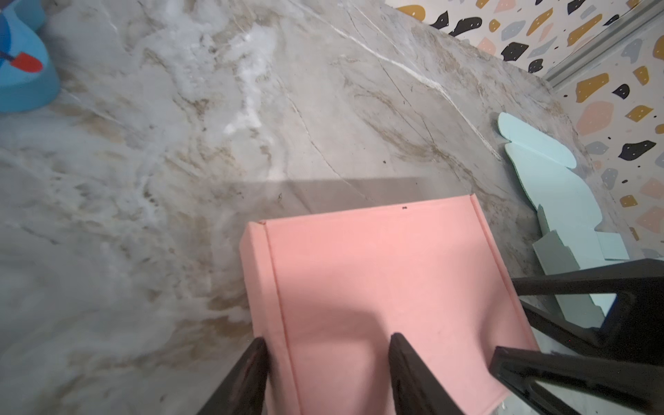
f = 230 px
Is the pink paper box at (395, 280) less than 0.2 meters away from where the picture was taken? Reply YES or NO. YES
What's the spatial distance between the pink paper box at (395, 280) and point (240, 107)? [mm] The real-world distance between the pink paper box at (395, 280) and point (240, 107) is approximately 138 millimeters.
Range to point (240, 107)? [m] Measured from the camera, point (240, 107) is 0.154 meters away.
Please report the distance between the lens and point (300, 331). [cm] In camera coordinates, point (300, 331) has a depth of 8.4 centimeters.
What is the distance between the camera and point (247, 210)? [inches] In this image, the depth of point (247, 210) is roughly 5.2 inches.
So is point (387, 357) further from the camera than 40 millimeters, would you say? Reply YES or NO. YES
